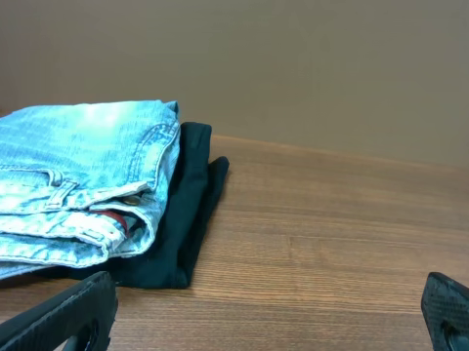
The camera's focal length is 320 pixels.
end effector lateral offset to the black garment at (159, 269) ... left: 0.10 metres
